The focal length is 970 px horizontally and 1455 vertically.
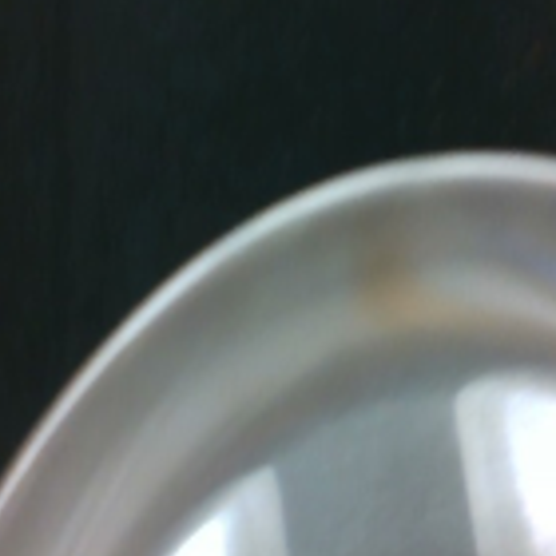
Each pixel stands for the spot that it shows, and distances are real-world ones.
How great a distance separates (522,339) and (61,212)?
6.7 centimetres

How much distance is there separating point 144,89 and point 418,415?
51 millimetres

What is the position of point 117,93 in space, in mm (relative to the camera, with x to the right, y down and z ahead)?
(-23, -18, 143)

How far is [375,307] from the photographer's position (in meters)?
0.138

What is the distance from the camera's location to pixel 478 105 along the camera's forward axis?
0.470ft

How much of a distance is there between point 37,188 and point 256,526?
45 millimetres

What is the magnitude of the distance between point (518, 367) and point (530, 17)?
1.36 inches

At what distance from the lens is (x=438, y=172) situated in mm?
133

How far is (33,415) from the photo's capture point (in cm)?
13.9

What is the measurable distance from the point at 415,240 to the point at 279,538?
0.111ft

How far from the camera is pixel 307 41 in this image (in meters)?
0.144

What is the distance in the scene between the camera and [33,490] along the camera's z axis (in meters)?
0.132

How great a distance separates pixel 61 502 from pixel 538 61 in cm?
8.0

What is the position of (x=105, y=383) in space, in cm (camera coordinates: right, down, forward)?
(-2.4, 1.0, 13.3)

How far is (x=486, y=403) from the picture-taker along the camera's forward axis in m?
0.139

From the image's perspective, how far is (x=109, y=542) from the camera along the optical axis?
0.445 ft

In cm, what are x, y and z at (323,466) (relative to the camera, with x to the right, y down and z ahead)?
(0.6, 1.8, 13.8)

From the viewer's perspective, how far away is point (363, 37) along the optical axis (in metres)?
0.144
